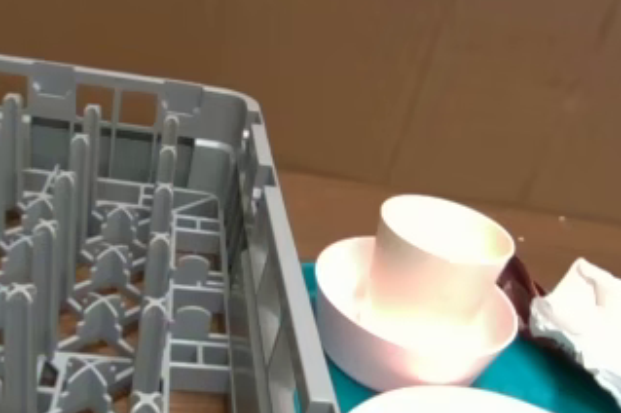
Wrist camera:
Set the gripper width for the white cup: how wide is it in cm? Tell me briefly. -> Maybe 6.6 centimeters.
